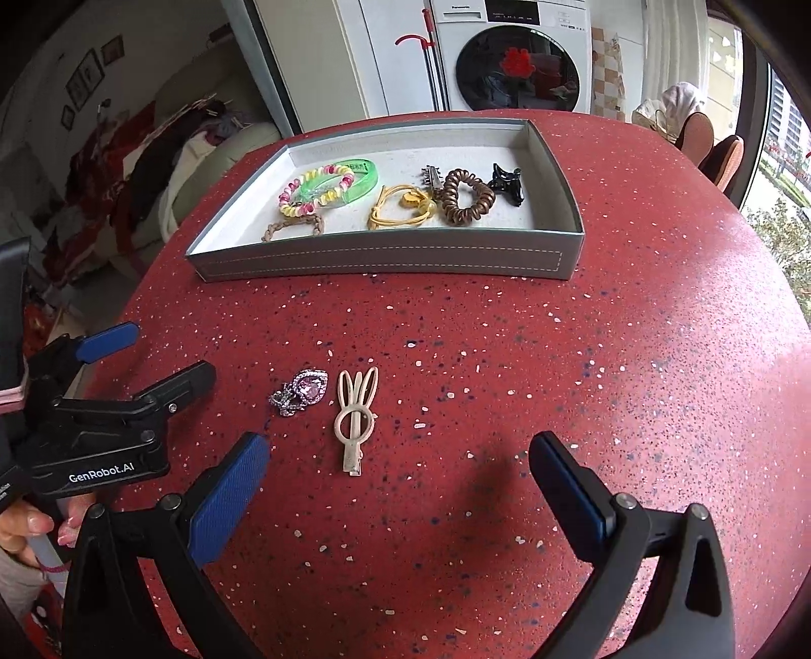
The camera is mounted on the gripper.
What is the Euclidean distance between the beige rabbit-shaped hair clip at pixel column 355, row 421 and the red speckled table at pixel column 609, row 355? (in inches) Return JSON. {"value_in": 5.3}
For this photo, is the grey tray at pixel column 385, row 261 or the red speckled table at pixel column 609, row 355 closer to the camera? Return JSON. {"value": "red speckled table"}
Before I do anything, I need to know how wide the pink gem brooch at pixel column 302, row 391 is. (in inches) Return JSON. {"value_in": 0.7}
